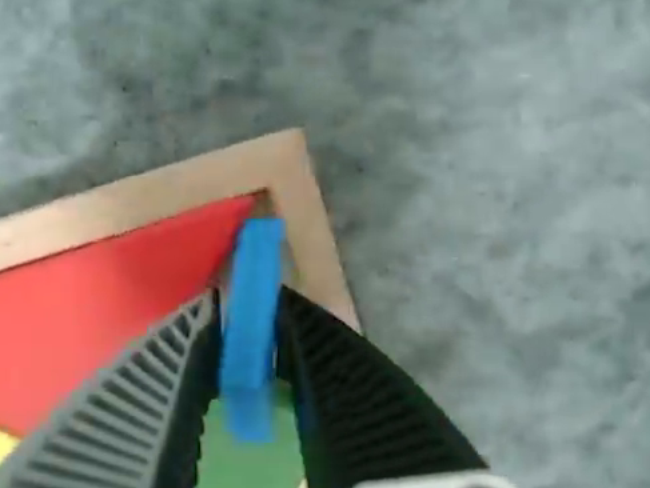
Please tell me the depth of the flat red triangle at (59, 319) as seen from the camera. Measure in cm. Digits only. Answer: 12.2
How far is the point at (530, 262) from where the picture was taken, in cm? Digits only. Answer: 13.1
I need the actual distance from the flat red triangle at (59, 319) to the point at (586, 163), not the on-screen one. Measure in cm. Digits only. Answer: 11.2
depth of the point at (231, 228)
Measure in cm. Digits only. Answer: 11.9
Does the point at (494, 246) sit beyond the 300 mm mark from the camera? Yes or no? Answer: no
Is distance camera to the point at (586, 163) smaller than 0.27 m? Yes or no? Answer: yes
